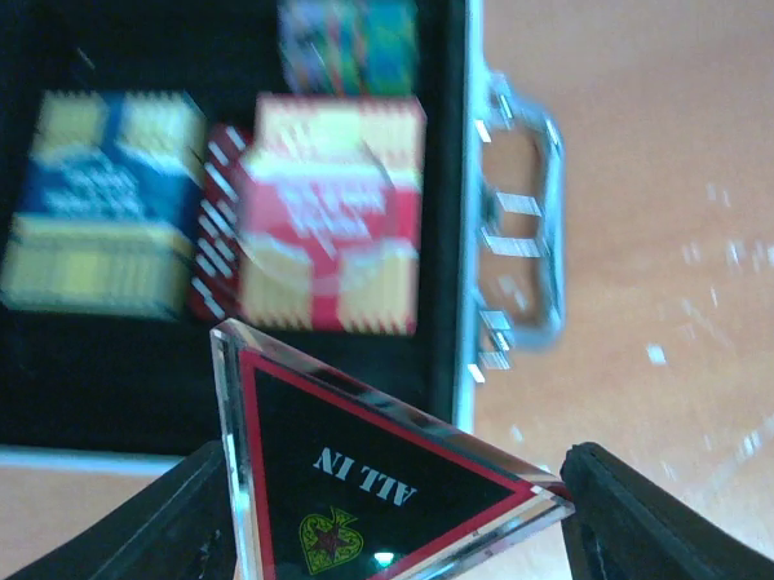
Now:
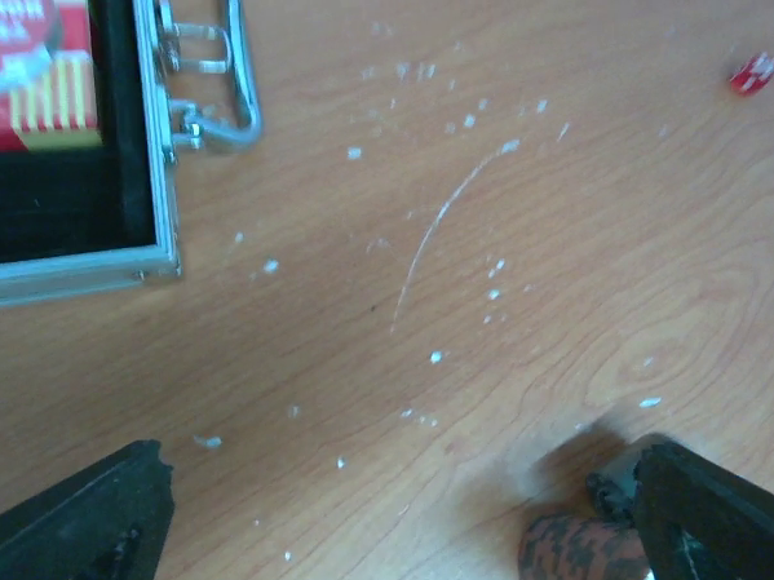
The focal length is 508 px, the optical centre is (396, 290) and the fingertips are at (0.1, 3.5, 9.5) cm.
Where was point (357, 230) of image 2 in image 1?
[642, 450]
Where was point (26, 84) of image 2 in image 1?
[359, 283]
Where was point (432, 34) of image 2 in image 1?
out of view
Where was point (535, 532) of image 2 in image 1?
out of view
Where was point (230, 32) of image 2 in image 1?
[549, 209]
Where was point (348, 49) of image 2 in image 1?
[672, 221]
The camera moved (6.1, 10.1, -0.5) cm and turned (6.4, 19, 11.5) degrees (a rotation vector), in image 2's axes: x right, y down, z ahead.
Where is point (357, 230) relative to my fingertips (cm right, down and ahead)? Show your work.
Match in image 1: (642, 450)
Lens distortion: small
Without the rotation = (642, 450) rotated by (-6.4, -19, -11.5) degrees = (492, 461)
Disparity in y = 461 - 230 = 231 px
Pixels from centre = 461 - 290 = 171 px
Depth = (focal length * move down - pixels from centre * move ahead) / disparity = (508 * 10.1 - 171 * (-0.5)) / 231 = (5130.8 - (-85.5)) / 231 = 5216.3 / 231 = 22.6 cm
Right of the camera = (x - centre x) * depth / focal length = (357 - 396) * 22.6 / 508 = -1.7 cm
Down from the camera = (y - centre y) * depth / focal length = (230 - 290) * 22.6 / 508 = -2.7 cm
Offset = (right, down, depth) - fingertips = (-1.7, -2.7, 22.6) - (0.1, 3.5, 9.5) = (-1.8, -6.2, 13.1) cm
Between the fingers? no
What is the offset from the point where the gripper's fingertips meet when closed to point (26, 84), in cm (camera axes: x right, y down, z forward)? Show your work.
Match in image 1: (359, 283)
Lens distortion: small
Without the rotation = (359, 283) rotated by (-6.4, -19, -11.5) degrees = (184, 368)
Disparity in y = 368 - 84 = 284 px
Pixels from centre = 368 - 290 = 78 px
Depth = (focal length * move down - pixels from centre * move ahead) / disparity = (508 * 10.1 - 78 * (-0.5)) / 284 = (5130.8 - (-39)) / 284 = 5169.8 / 284 = 18.2 cm
Right of the camera: about -13.5 cm
Down from the camera: about -7.5 cm
Offset = (right, down, depth) - fingertips = (-13.5, -7.5, 18.2) - (0.1, 3.5, 9.5) = (-13.6, -11.0, 8.7) cm
Between the fingers? no
